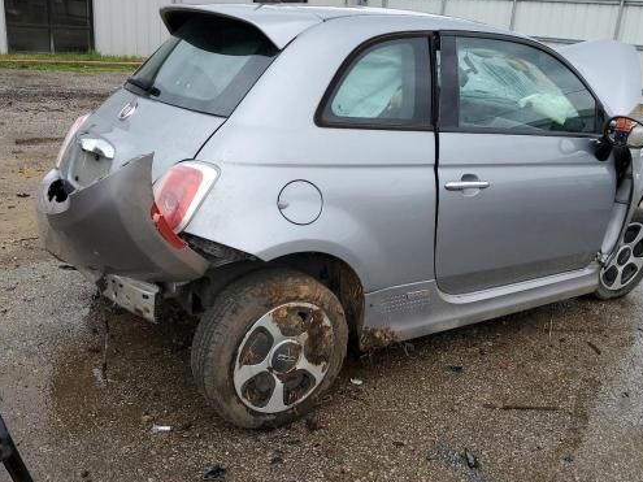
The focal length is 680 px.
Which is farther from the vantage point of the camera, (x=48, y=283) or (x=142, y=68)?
(x=48, y=283)

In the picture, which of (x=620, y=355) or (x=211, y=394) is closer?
(x=211, y=394)

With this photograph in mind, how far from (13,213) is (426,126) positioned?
3.78 meters

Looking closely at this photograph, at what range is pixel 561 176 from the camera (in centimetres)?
357

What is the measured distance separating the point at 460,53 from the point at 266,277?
4.85 ft

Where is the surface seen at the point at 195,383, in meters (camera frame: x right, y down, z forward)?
(-0.57, 0.65, 3.09)

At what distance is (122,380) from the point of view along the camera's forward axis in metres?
3.33

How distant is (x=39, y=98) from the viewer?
1062 cm

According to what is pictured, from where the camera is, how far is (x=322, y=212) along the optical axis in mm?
2805

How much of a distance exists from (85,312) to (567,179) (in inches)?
110

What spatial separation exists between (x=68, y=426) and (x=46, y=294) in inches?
54.4

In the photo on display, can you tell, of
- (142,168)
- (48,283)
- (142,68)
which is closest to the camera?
(142,168)

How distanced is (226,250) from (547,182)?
70.7 inches

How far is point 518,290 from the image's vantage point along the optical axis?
3682 mm

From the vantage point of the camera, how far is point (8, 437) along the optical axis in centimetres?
125

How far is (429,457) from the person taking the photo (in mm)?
2877

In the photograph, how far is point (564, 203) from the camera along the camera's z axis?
3.61m

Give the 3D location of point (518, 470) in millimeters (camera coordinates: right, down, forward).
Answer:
(835, 972, 2828)

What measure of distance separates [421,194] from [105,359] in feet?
5.93

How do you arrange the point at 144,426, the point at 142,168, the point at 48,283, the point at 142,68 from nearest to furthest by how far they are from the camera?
the point at 142,168 < the point at 144,426 < the point at 142,68 < the point at 48,283

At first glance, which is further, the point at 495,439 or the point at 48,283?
the point at 48,283

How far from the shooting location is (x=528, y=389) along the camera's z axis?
11.3 ft

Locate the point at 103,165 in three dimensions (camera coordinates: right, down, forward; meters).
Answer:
(-0.96, -0.33, 3.04)
